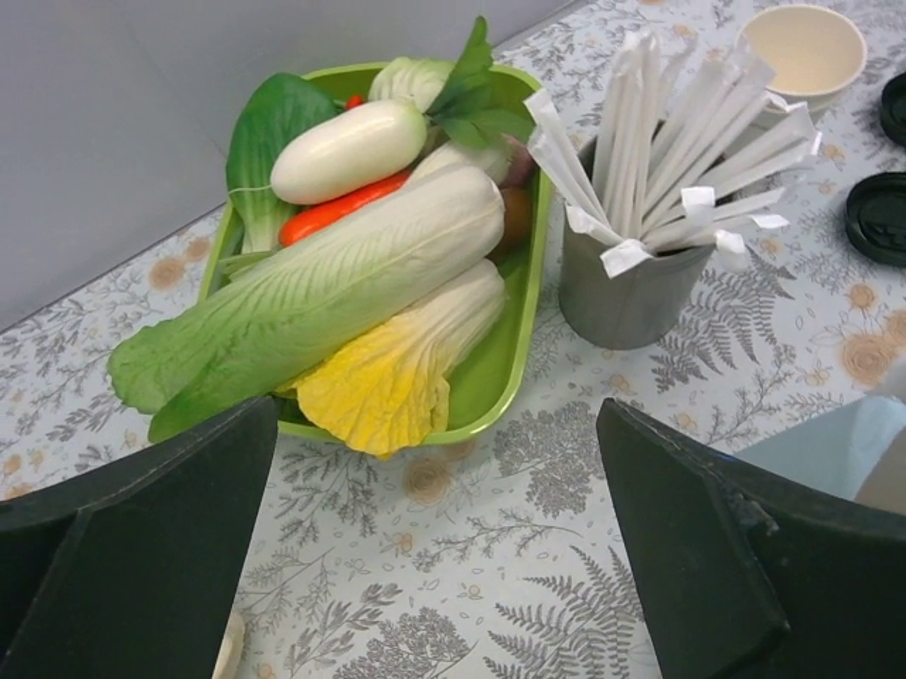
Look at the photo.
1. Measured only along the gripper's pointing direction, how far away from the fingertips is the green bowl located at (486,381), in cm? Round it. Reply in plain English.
The gripper's remaining advance to be level with the green bowl located at (486,381) is 20 centimetres.
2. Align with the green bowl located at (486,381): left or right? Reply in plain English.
Measured against the claw, the green bowl located at (486,381) lies right.
